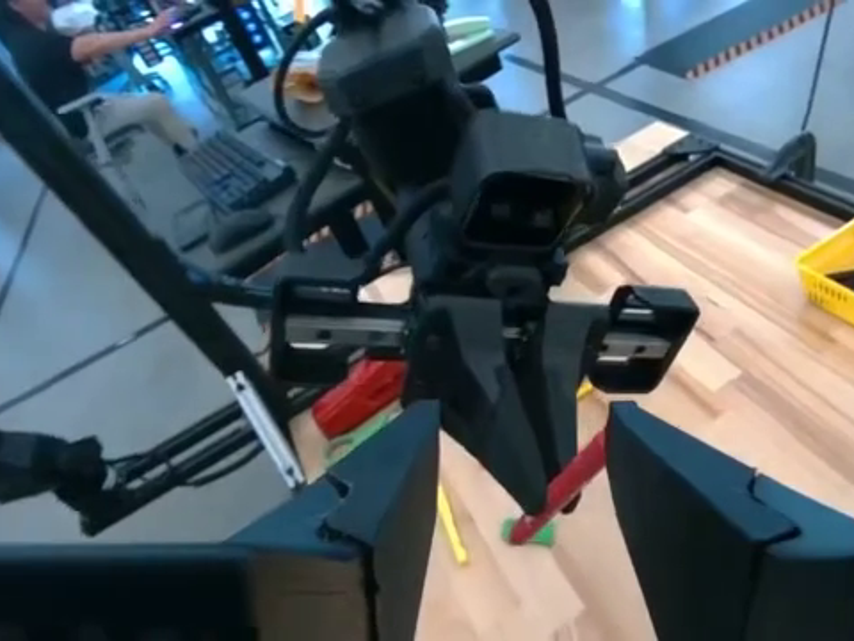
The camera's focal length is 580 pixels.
Input: how far to strafe and how far to raise or lower to aim at the crayon at pixel column 561, row 488
Use centimeters. Format: JSON Count right and up as positive.
Output: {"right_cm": 1.6, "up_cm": -5.3}
Input: Along the gripper's axis, how far is the crayon at pixel column 561, row 488 ahead of the jaws (centimeters)? Format: JSON
Output: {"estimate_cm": 5.2}
